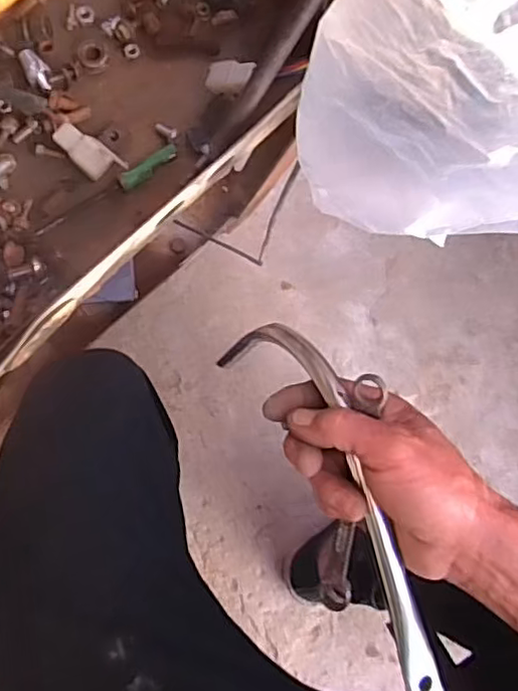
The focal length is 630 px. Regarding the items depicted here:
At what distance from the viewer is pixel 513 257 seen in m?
0.878

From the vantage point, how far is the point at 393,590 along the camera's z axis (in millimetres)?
381

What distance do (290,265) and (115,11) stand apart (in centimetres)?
52.1

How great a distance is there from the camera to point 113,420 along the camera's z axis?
0.522m

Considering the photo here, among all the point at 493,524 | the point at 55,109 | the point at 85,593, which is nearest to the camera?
the point at 55,109

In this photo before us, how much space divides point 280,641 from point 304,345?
1.716ft

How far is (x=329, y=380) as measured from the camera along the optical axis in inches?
15.39

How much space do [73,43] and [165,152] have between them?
0.082 m

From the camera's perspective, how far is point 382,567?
1.255ft

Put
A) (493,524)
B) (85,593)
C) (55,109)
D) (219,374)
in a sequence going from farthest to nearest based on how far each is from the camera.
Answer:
(219,374) > (85,593) > (493,524) > (55,109)

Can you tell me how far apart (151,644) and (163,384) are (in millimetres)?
363

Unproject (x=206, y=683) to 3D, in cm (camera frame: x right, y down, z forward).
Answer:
(-3.9, 23.5, 46.0)

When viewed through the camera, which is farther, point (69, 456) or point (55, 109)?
point (69, 456)

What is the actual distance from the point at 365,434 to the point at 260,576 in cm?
49.9

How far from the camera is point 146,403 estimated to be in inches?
22.26

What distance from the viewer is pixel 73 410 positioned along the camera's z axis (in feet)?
1.657

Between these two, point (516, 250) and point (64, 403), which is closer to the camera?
point (64, 403)

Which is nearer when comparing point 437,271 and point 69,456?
point 69,456

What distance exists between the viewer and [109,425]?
51.6cm

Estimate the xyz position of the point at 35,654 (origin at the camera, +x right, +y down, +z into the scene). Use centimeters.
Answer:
(-16.7, 22.8, 47.2)

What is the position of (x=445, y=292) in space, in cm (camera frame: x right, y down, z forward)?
(24.5, -7.4, 86.5)

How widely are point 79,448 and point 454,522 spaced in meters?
0.284

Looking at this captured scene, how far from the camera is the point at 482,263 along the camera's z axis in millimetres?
873
